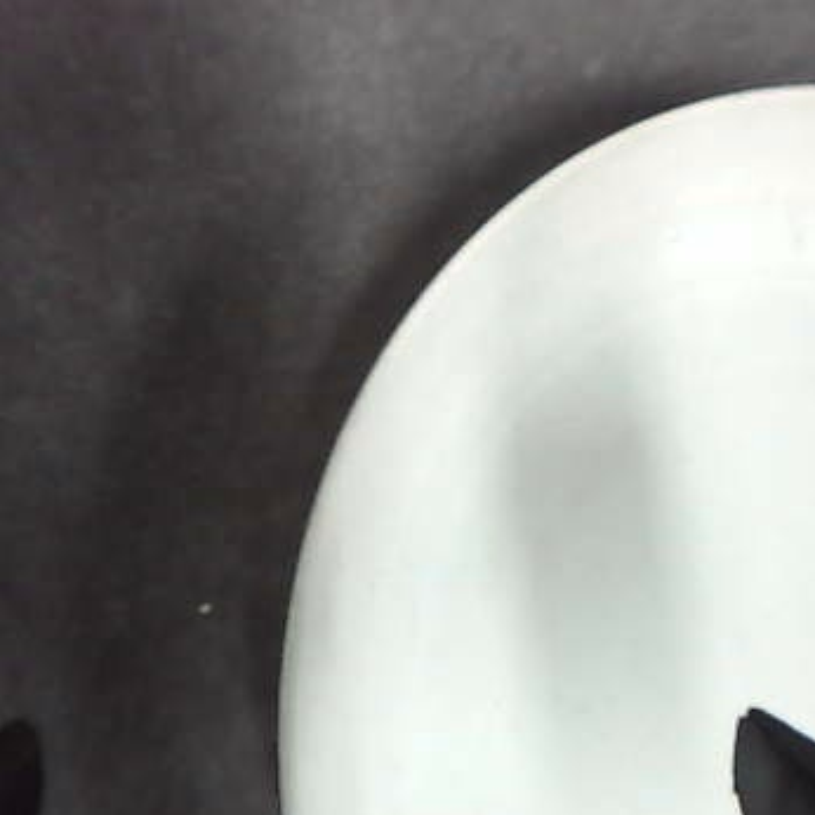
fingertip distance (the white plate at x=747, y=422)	105 mm
